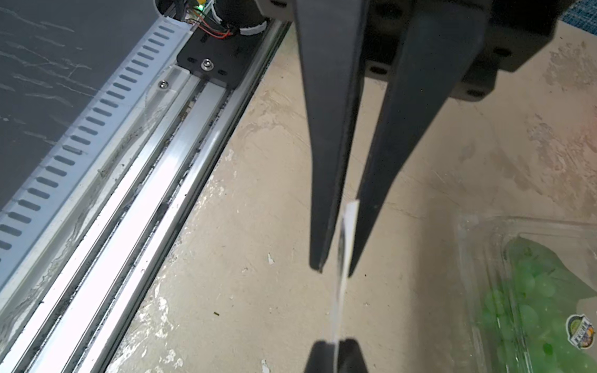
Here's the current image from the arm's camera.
please estimate depth for the round sticker seen at column 579, row 333
[cm] Roughly is fine.
Answer:
24
how far is it the spot at pixel column 155, row 239 to the round sticker seen at column 579, row 333
[cm] Roughly is fine.
Answer:
34
Looking at this photo, what's the depth of the spot at pixel column 155, row 239 in cm? Roughly is fine.
Answer:
33
